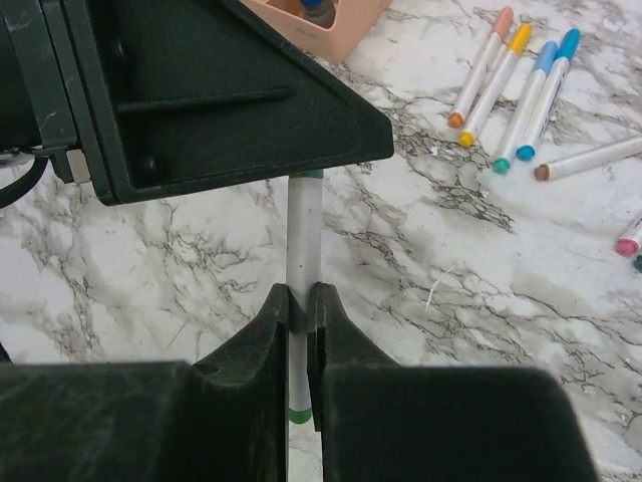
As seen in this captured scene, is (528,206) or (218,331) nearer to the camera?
(528,206)

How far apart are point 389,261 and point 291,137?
20.7 cm

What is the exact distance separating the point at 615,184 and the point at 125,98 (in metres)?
0.323

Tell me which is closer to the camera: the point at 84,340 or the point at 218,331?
the point at 218,331

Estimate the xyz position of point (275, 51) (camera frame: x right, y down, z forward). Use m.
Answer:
(-0.014, -0.055, 0.114)

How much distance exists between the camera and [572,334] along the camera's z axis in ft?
0.866

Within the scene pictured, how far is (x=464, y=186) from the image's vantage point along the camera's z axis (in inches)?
12.38

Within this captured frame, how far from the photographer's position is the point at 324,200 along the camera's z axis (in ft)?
1.122

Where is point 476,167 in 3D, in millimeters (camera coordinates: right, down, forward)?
(124, -61, 317)

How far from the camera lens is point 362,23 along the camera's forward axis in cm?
37.3

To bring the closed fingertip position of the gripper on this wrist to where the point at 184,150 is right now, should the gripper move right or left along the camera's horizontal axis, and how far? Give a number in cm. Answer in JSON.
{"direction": "left", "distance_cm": 3.4}

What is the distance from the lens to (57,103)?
0.103 m

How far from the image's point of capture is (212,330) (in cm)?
33.1

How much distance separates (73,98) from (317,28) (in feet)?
0.990

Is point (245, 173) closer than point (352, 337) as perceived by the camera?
No

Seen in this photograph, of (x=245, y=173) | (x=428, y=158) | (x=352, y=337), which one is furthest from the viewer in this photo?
(x=428, y=158)

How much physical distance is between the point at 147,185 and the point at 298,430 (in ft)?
0.261

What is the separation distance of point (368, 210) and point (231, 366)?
0.869 feet

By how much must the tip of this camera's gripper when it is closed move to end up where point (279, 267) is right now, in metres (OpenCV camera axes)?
(-0.030, 0.003, 0.184)

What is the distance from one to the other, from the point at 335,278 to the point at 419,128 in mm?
149

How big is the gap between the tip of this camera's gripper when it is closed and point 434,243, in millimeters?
184

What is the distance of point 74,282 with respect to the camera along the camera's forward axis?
1.257 ft

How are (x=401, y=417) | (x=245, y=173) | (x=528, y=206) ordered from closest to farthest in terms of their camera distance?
(x=401, y=417), (x=245, y=173), (x=528, y=206)

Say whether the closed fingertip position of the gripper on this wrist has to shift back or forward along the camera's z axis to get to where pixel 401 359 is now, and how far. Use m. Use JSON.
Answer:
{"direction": "forward", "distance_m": 0.137}

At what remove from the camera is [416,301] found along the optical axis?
29.7 cm

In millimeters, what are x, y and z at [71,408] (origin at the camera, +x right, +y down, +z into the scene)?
(-20, 13, 32)

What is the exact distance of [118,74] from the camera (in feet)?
0.342
